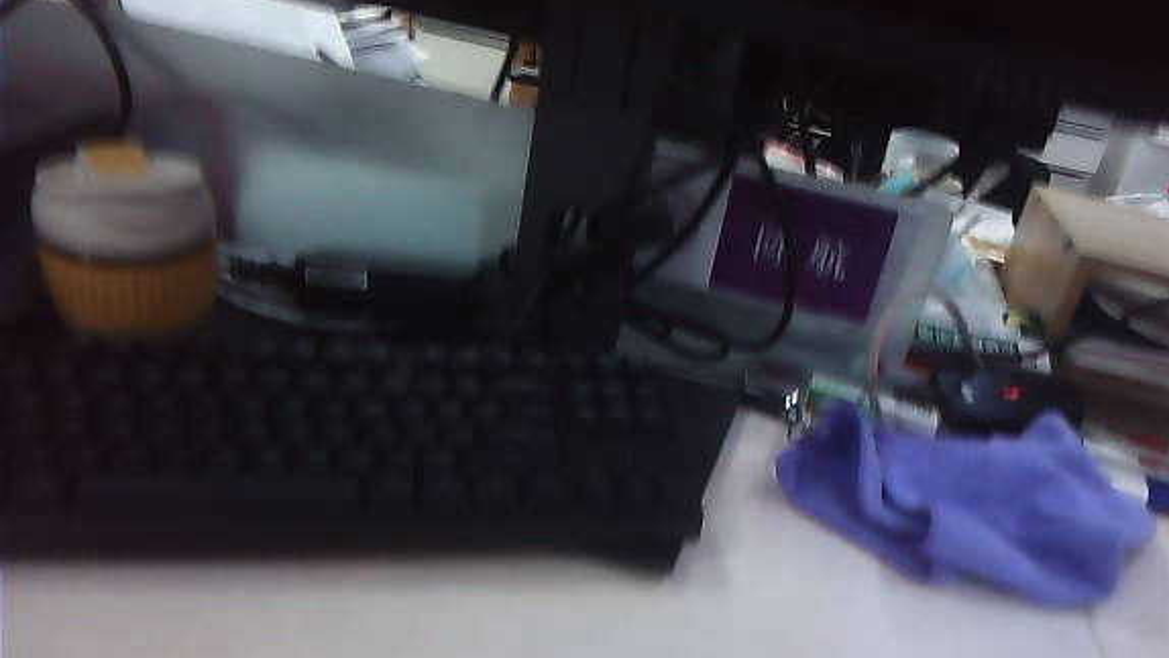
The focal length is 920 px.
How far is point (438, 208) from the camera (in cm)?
64.0
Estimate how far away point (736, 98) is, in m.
0.534
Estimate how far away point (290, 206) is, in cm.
65.8
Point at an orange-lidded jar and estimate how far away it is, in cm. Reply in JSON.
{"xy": [123, 241], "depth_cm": 46.6}
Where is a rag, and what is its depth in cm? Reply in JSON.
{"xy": [954, 504], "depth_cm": 55.3}
